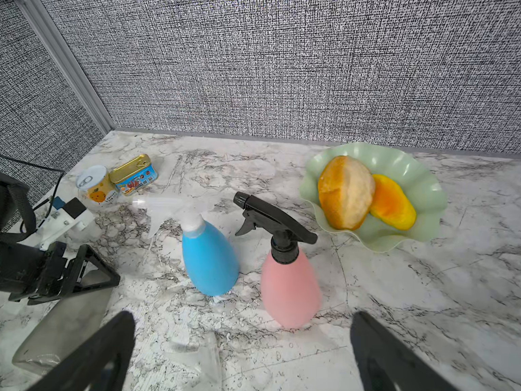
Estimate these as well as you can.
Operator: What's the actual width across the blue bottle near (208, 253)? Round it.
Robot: about 3 in
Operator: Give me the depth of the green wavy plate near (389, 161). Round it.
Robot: about 18 in
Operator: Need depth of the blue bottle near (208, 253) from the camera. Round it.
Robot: about 13 in
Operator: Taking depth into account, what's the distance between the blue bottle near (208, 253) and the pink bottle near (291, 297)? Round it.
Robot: about 5 in
